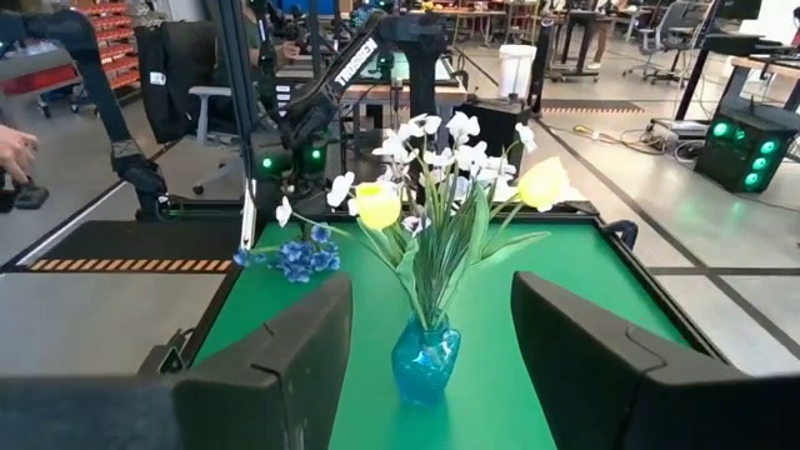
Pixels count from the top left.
gripper aperture needed for the yellow tulip located at x=379, y=205 in cm?
Answer:
About 3.5 cm
Planning a pinch grasp on the vase located at x=426, y=348: how wide is it in cm?
Answer:
About 7.1 cm
Give me the depth of the yellow tulip located at x=379, y=205. Measure in cm.
Answer:
About 31.1 cm
